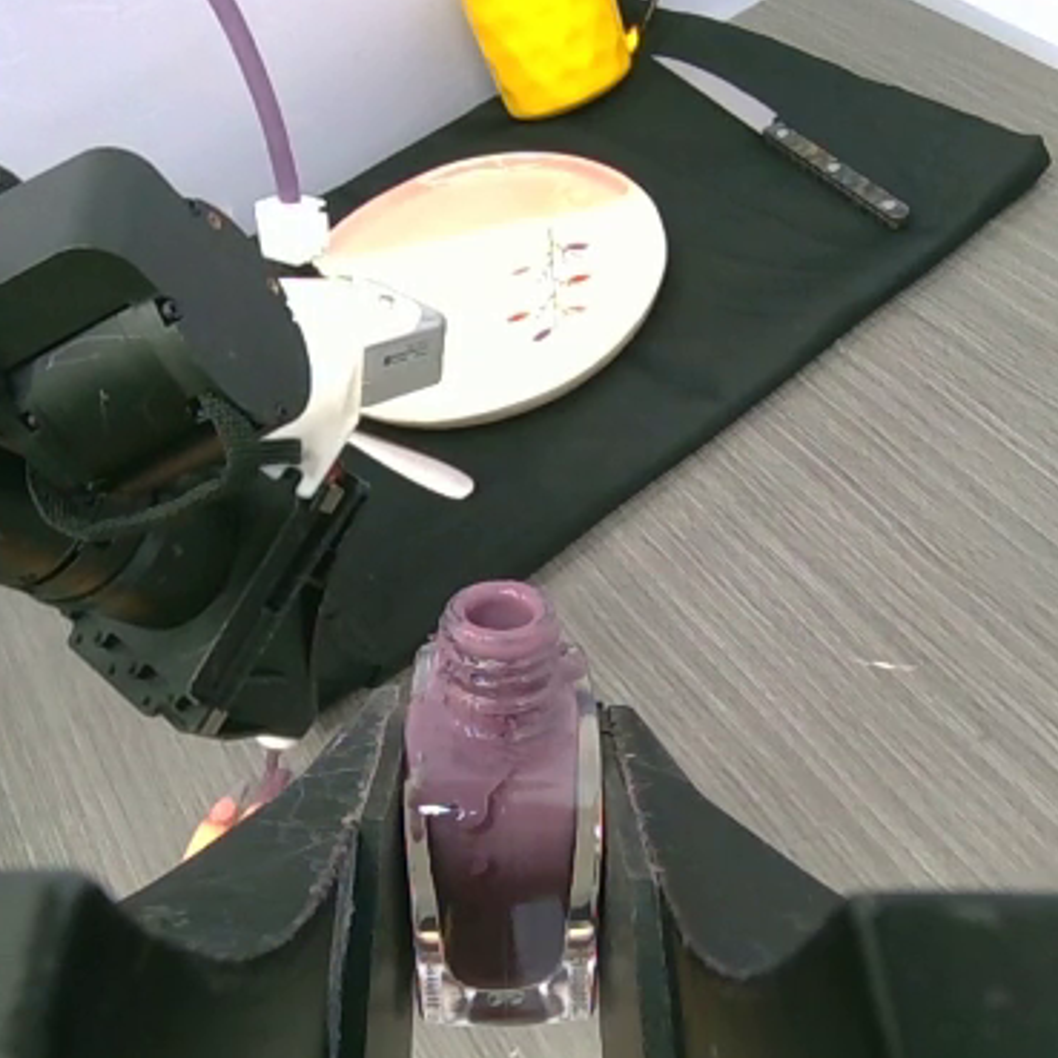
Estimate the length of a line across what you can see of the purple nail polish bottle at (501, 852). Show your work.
Actual size: about 5.1 cm
Opposite edges: (501, 583), (501, 1022)
Size in pixels = 1022 - 583 = 439 px
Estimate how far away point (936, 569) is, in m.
0.459
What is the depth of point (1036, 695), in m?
0.420
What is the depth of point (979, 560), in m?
0.457
